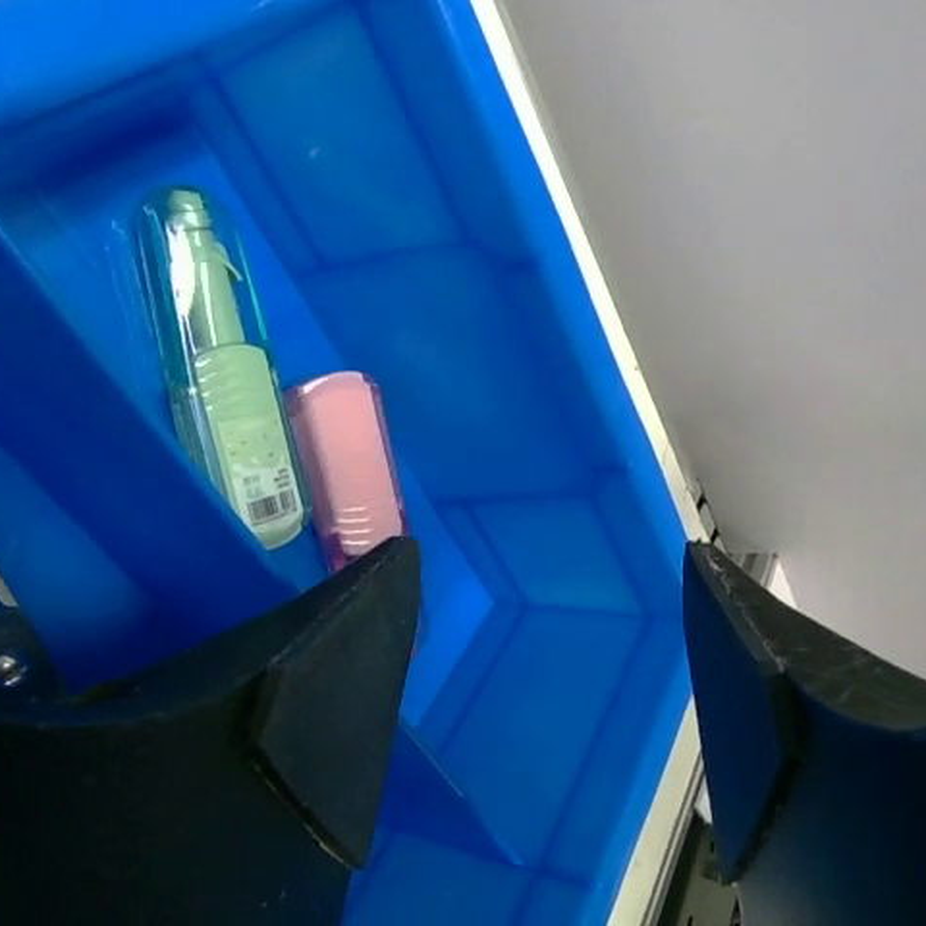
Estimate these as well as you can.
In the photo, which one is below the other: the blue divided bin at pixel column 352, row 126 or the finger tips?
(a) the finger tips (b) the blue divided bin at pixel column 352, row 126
a
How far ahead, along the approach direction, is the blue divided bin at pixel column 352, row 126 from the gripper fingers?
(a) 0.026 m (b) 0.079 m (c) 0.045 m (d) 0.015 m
b
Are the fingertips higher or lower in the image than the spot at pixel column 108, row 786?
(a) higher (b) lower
a
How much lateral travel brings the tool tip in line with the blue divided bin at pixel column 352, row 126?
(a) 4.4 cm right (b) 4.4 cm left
b
